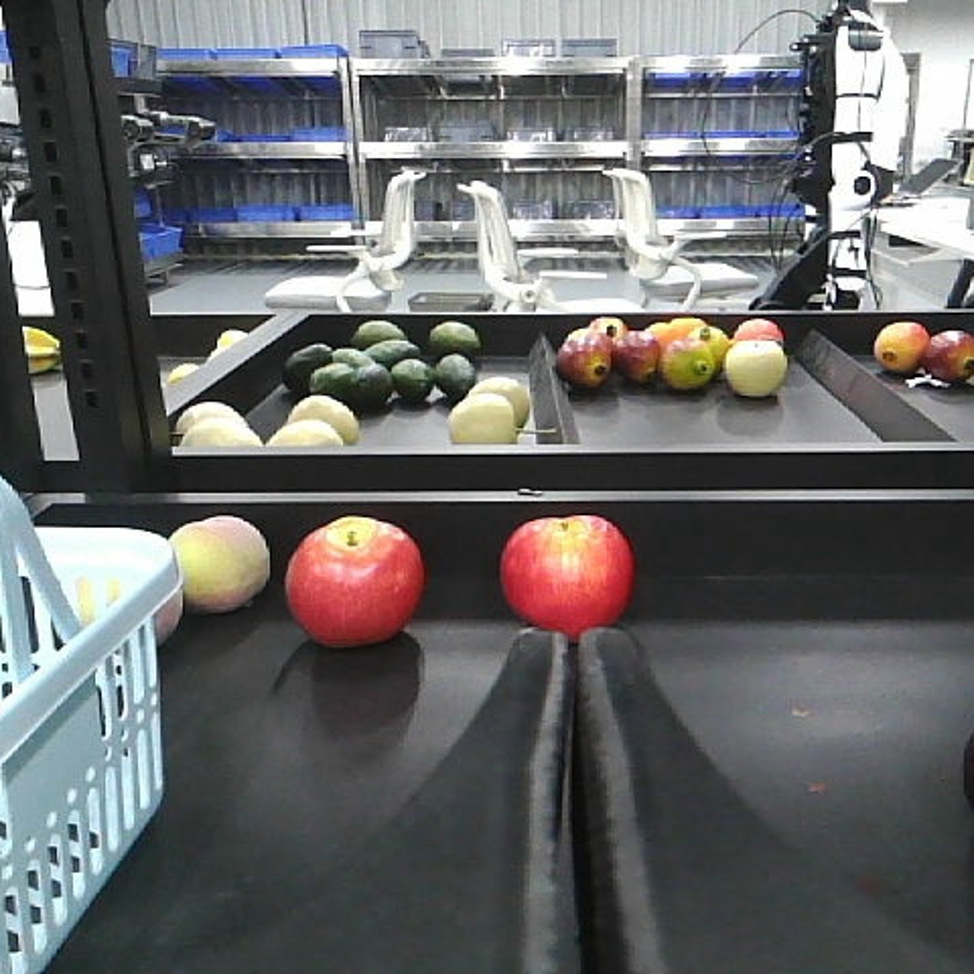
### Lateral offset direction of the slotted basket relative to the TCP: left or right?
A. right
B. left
B. left

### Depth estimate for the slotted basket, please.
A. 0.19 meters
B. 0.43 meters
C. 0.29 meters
B. 0.43 meters

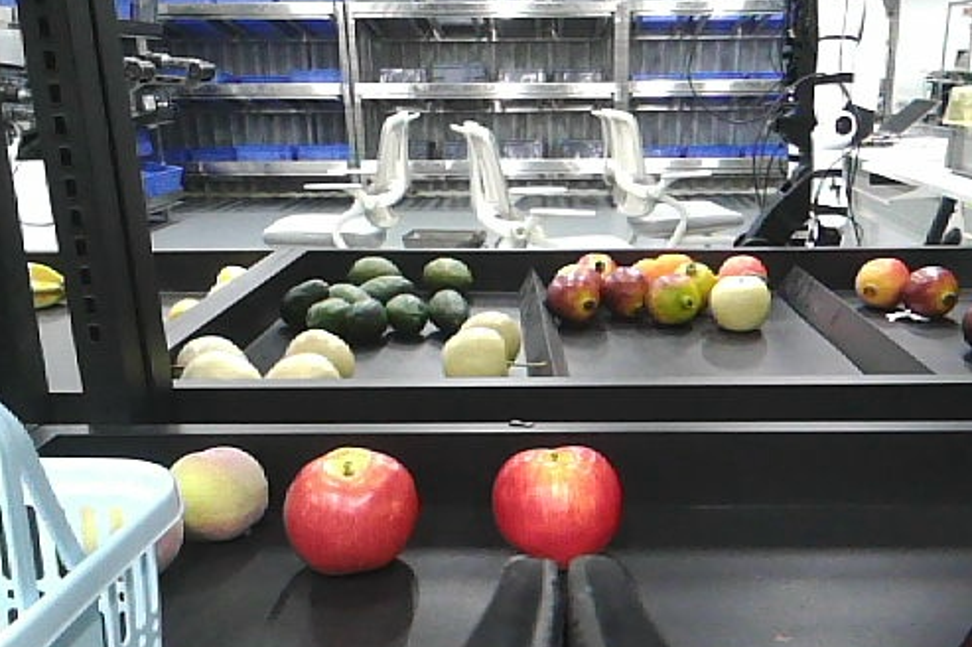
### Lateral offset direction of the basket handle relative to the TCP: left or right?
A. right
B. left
B. left

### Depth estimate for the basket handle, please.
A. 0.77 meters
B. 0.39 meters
B. 0.39 meters

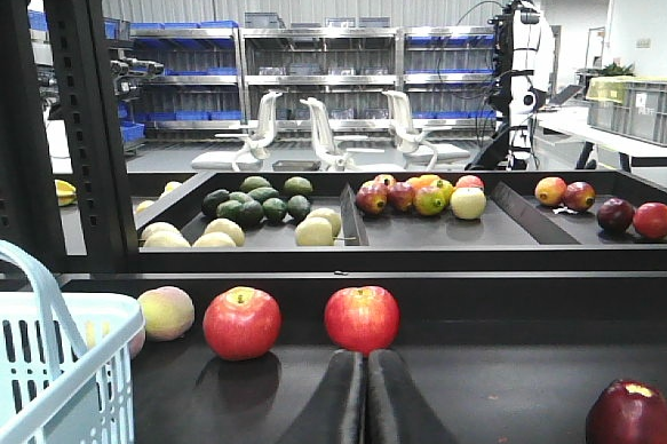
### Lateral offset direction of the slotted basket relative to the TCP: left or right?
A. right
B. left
B. left

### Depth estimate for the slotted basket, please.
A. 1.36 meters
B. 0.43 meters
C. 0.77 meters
B. 0.43 meters

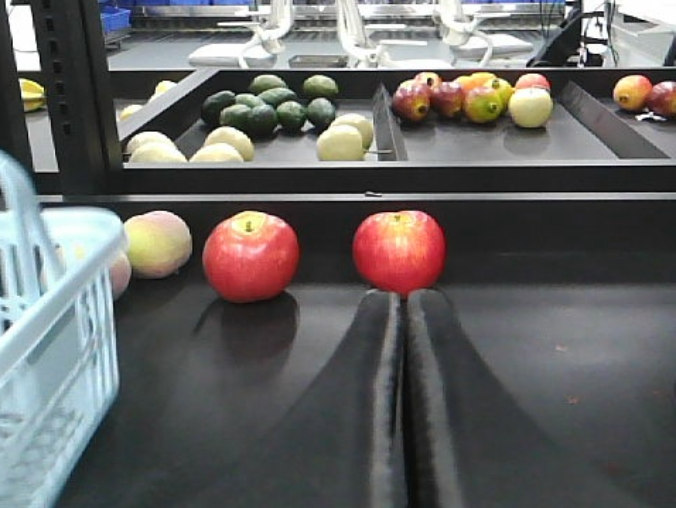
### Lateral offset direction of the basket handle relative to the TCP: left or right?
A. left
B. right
A. left

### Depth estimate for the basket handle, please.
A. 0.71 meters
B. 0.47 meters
B. 0.47 meters

